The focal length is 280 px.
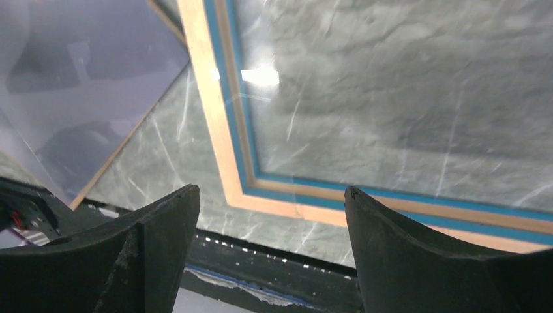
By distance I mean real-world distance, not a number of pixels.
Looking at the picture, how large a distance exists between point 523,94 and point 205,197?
0.759 ft

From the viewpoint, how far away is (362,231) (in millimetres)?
115

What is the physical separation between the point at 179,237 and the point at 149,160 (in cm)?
15.5

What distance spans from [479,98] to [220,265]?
28.2 cm

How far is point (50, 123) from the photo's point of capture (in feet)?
0.874

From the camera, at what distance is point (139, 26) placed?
0.589ft

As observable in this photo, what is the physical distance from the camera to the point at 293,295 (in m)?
0.294

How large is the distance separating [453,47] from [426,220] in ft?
0.360

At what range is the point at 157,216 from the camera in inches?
3.90

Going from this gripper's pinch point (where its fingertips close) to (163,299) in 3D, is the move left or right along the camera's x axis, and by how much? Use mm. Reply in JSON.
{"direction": "left", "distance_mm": 38}

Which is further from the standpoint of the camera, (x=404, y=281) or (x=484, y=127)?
(x=484, y=127)

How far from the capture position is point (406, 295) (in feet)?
0.244

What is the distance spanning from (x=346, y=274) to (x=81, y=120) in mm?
273

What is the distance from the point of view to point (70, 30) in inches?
7.78

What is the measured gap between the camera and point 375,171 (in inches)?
7.20

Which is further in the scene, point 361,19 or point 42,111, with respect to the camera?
point 42,111

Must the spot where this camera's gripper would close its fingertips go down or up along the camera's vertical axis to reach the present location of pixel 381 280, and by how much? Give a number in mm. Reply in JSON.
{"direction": "down", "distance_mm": 23}

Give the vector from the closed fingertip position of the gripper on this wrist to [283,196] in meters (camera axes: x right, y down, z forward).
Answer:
(0.007, 0.011, 0.052)

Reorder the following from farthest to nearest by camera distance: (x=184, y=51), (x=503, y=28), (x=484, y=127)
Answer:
1. (x=184, y=51)
2. (x=484, y=127)
3. (x=503, y=28)

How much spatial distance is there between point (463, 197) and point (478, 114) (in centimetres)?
5.6

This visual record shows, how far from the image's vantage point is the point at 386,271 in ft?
0.292

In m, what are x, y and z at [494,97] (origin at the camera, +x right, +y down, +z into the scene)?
(0.105, -0.028, 0.137)

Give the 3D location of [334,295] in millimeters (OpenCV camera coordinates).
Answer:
(51, 136, 272)

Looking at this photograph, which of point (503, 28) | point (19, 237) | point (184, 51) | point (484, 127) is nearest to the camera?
point (503, 28)

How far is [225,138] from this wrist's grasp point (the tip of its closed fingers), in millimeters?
52

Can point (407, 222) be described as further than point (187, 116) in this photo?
No

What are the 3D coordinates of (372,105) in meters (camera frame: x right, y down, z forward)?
(0.051, -0.028, 0.159)
